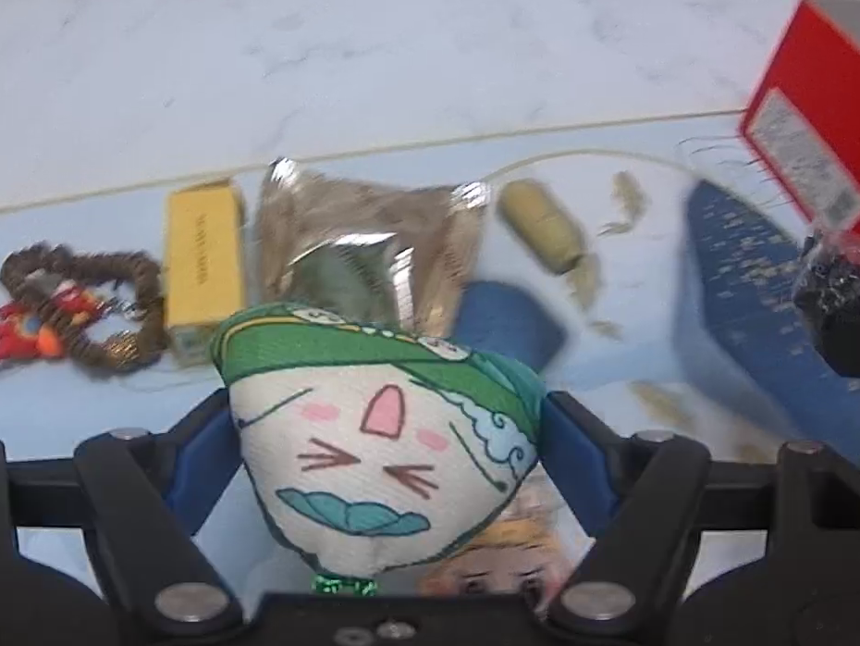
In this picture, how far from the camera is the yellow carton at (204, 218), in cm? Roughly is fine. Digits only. 28
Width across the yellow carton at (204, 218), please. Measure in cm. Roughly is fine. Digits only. 3
